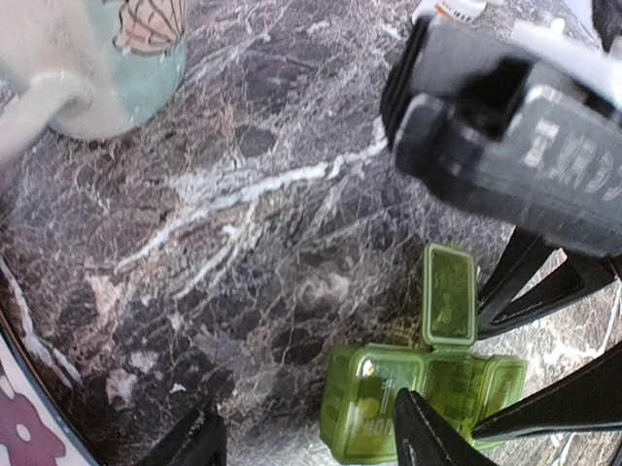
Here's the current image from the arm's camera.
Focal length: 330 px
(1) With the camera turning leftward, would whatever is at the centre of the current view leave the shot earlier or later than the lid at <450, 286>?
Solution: later
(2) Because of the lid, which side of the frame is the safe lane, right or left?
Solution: left
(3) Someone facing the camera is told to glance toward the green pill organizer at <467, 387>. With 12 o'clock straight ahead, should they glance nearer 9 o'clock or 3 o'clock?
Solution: 9 o'clock
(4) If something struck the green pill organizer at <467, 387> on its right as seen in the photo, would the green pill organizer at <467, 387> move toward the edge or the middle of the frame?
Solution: the middle
